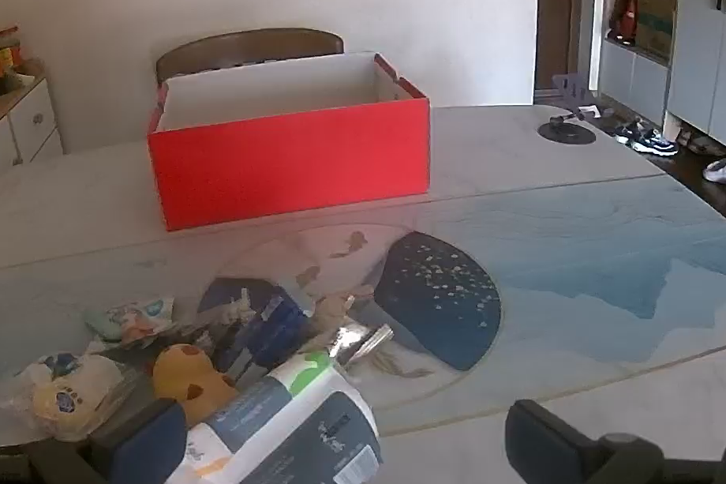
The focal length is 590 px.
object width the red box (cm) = 27.8
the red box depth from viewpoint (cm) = 55.3
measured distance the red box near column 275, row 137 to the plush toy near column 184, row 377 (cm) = 28.8
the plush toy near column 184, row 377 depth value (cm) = 33.8
